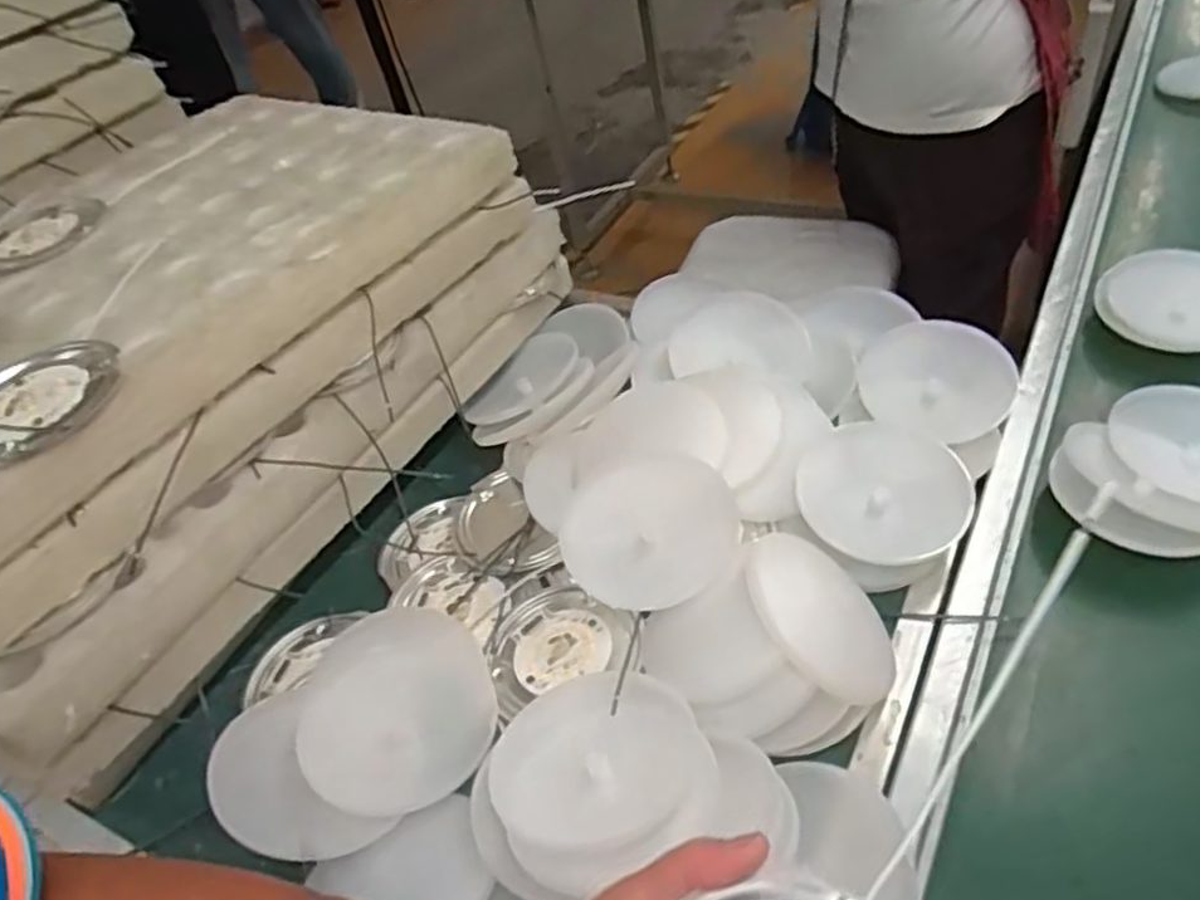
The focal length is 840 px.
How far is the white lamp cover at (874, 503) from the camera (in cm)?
55.0
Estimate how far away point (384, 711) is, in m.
0.498
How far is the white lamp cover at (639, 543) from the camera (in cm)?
52.6
